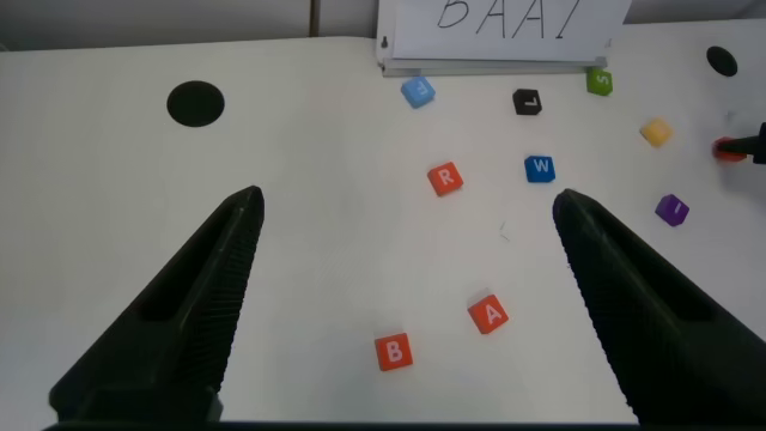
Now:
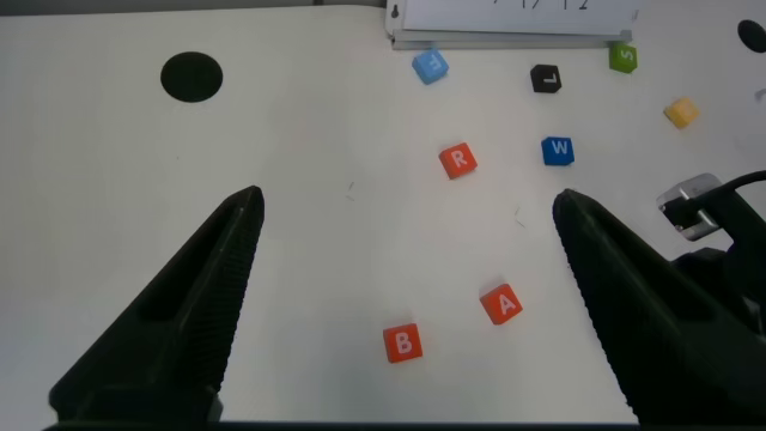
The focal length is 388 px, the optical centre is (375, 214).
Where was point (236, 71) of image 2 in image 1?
[238, 97]
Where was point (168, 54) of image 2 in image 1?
[173, 83]
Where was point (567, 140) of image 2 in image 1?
[549, 159]
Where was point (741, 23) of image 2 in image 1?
[710, 49]
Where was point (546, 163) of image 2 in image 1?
[529, 180]
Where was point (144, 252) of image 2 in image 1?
[149, 265]
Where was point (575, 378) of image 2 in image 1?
[561, 385]
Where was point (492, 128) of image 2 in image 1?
[477, 148]
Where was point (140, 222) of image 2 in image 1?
[146, 237]
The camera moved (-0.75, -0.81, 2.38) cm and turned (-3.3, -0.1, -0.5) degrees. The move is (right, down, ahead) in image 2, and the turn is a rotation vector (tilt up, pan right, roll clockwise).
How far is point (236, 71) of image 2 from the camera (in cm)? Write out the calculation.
Same point in image 1: (238, 97)
Lens distortion: small
Corrected for the turn = (238, 97) rotated by (3.3, 0.1, 0.5) degrees = (237, 71)
Disparity in x = 237 - 236 = 1 px, too small to triangulate
Depth by eye ≈ 39.9 cm
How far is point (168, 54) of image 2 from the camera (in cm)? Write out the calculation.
Same point in image 1: (173, 83)
Lens distortion: small
Corrected for the turn = (173, 83) rotated by (3.3, 0.1, 0.5) degrees = (171, 56)
Disparity in x = 171 - 168 = 3 px, too small to triangulate
Depth by eye ≈ 38.9 cm
